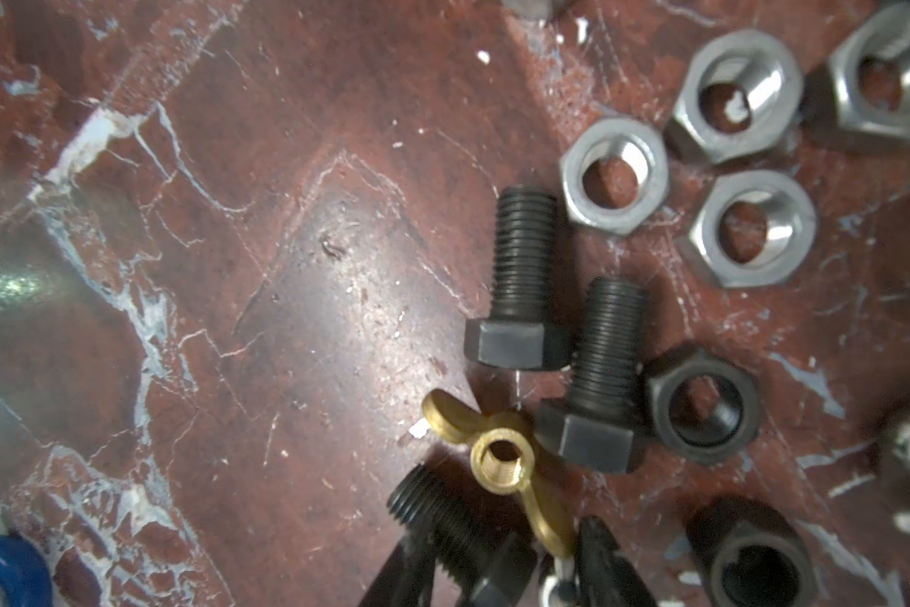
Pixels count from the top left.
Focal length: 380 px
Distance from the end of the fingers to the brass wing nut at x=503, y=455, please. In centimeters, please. 1.9 cm
